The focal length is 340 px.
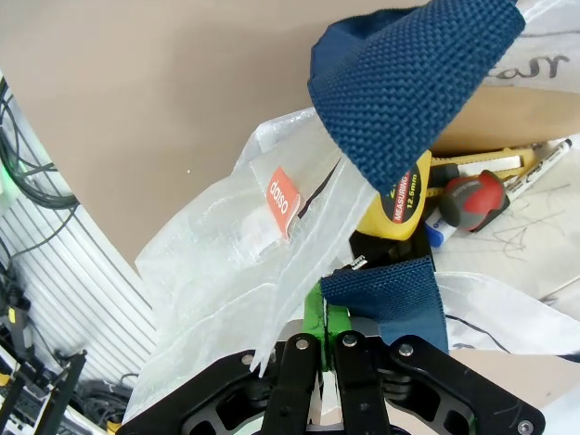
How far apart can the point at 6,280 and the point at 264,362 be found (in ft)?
2.443

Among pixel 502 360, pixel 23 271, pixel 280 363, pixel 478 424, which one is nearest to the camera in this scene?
pixel 478 424

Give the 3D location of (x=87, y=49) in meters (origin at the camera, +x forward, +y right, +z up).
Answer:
(0.226, -0.173, 0.143)

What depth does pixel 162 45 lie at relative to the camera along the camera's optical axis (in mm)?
234

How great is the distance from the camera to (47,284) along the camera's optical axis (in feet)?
1.806

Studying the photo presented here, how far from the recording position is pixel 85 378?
0.652m

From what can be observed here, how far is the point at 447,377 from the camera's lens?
0.257 ft

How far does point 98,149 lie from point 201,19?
14.2 cm

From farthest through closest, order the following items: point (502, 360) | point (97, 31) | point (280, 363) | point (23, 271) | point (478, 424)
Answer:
1. point (23, 271)
2. point (502, 360)
3. point (97, 31)
4. point (280, 363)
5. point (478, 424)

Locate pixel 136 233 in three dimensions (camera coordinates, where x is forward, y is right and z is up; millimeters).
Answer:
(293, -143, -14)

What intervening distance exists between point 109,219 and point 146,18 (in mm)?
184

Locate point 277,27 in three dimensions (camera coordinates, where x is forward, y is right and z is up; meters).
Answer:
(0.235, -0.010, 0.149)

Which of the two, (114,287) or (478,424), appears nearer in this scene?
(478,424)

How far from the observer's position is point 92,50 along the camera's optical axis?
22.7 cm

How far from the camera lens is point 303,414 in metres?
0.072

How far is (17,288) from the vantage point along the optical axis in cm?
55.3

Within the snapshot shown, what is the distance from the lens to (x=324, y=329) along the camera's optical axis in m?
0.114

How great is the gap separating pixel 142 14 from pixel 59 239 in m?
0.461

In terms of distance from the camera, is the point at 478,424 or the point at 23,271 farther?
the point at 23,271

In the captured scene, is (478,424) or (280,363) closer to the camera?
(478,424)

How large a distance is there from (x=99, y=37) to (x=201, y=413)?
0.286m

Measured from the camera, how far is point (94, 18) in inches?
8.51

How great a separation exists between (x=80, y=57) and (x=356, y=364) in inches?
11.91
